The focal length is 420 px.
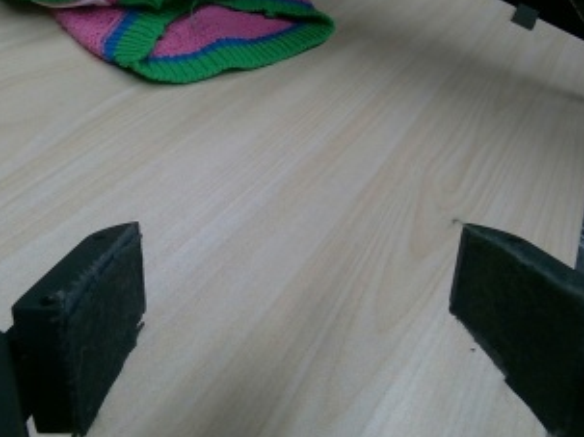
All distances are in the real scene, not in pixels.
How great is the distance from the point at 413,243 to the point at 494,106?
0.494ft

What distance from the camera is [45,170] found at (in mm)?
163

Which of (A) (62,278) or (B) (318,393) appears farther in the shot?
(B) (318,393)

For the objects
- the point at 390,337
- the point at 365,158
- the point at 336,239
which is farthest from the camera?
the point at 365,158

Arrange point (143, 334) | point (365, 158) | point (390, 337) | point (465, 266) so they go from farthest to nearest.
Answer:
point (365, 158) → point (390, 337) → point (143, 334) → point (465, 266)

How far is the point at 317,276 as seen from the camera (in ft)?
0.557

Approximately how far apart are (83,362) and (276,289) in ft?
0.321

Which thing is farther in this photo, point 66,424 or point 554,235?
point 554,235

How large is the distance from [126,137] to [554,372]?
17.6 cm

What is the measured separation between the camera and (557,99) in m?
0.321

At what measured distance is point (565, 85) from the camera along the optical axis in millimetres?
338

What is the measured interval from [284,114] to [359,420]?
153 mm

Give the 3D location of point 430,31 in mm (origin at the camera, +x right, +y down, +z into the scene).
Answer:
(108, -146, 334)

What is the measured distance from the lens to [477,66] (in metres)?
0.319

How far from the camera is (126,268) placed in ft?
0.273

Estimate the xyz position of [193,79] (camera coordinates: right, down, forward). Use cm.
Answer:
(-5.3, -7.4, 21.9)

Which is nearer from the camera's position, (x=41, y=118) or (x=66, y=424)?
(x=66, y=424)

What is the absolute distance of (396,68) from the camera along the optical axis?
28.5 cm

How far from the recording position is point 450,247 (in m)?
0.199

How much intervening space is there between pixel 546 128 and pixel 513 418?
0.686 ft

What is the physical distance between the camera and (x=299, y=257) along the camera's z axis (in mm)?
173

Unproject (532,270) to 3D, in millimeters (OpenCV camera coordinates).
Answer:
(42, 9, 77)

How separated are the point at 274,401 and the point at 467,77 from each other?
0.265 m
